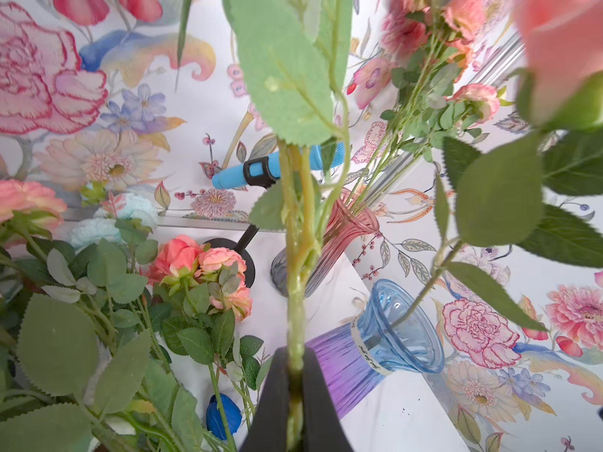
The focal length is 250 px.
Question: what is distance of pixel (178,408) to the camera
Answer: 25.3 cm

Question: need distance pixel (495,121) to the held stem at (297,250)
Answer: 75.9 cm

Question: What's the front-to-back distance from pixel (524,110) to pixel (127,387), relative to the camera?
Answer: 8.5 cm

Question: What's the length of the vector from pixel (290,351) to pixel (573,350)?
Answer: 72.2 cm

